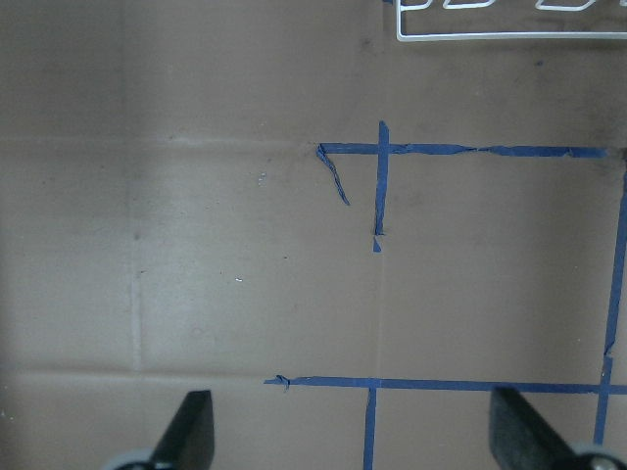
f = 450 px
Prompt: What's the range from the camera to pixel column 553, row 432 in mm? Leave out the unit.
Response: 117

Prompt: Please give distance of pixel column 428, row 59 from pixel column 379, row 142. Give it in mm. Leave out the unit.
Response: 90

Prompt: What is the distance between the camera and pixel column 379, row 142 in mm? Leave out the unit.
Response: 441

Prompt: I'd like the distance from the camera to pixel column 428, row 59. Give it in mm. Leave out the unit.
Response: 430

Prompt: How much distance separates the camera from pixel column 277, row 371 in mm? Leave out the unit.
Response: 476

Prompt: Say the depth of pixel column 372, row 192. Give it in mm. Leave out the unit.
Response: 448

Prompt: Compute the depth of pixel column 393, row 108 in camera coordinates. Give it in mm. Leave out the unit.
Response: 437

